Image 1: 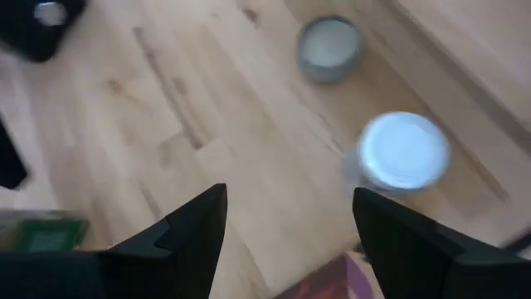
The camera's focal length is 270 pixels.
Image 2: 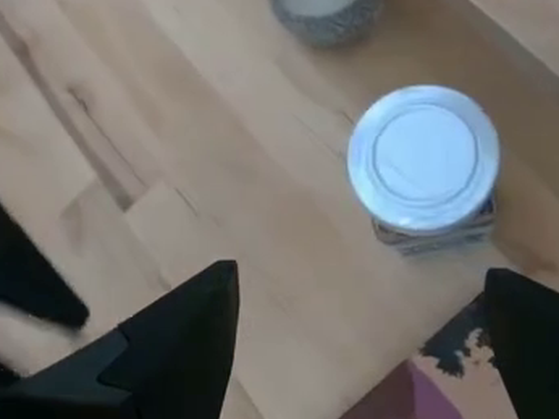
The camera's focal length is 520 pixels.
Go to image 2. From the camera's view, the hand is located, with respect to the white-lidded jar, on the left.
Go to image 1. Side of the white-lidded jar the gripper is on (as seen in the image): left
